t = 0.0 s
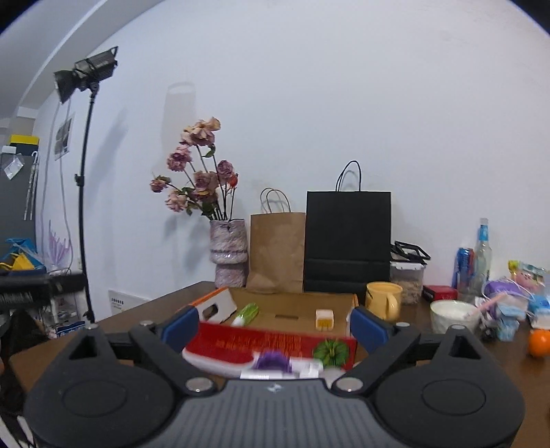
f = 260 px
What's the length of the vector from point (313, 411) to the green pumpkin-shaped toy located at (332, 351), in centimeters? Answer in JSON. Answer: {"answer_cm": 35.8}
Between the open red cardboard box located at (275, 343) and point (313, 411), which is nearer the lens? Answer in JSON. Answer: {"answer": "point (313, 411)"}
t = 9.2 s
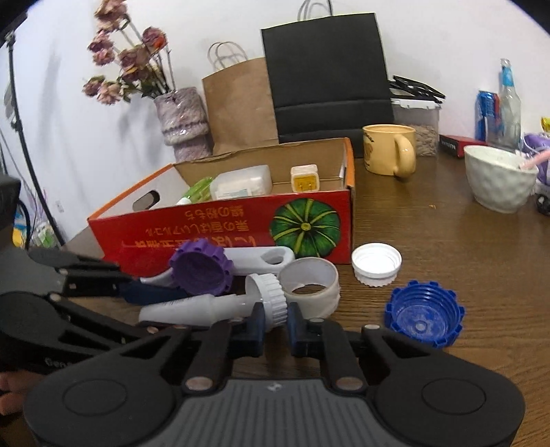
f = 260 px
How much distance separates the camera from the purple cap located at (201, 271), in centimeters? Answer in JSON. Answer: {"answer_cm": 20.5}
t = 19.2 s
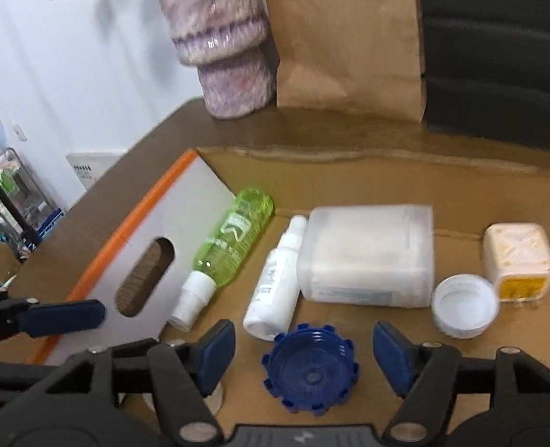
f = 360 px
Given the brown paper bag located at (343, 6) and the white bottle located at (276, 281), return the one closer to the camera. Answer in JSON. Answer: {"answer": "white bottle"}
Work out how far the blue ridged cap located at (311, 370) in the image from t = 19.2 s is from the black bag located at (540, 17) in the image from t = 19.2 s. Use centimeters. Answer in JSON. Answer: {"answer_cm": 35.2}
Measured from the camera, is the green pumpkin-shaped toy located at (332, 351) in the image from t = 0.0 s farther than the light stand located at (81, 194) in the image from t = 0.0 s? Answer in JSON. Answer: {"answer": false}
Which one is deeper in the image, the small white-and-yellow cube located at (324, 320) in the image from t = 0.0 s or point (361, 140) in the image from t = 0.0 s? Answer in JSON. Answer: {"answer": "point (361, 140) in the image from t = 0.0 s"}
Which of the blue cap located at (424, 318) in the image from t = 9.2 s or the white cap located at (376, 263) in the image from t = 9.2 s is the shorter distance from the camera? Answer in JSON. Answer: {"answer": "blue cap"}
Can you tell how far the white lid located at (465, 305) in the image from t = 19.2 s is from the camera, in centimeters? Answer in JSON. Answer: {"answer_cm": 19.1}
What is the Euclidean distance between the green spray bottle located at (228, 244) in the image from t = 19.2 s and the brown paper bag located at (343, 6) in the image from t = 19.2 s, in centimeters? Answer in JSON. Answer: {"answer_cm": 30.0}
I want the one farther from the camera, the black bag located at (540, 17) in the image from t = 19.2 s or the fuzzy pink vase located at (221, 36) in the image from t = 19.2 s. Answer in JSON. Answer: {"answer": "fuzzy pink vase"}
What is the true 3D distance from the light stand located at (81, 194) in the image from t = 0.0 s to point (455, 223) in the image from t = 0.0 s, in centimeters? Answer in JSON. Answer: {"answer_cm": 141.1}
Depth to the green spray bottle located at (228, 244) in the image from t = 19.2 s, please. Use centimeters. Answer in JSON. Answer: {"answer_cm": 26.9}
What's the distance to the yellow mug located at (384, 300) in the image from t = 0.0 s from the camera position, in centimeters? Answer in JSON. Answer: {"answer_cm": 56.8}
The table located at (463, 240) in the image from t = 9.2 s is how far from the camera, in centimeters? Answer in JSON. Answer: {"answer_cm": 21.4}
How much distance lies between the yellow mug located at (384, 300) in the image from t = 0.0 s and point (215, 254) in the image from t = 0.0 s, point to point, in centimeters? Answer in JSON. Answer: {"answer_cm": 55.7}
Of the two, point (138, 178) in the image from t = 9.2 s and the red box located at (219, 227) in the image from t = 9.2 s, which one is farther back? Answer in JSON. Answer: {"answer": "point (138, 178) in the image from t = 9.2 s"}
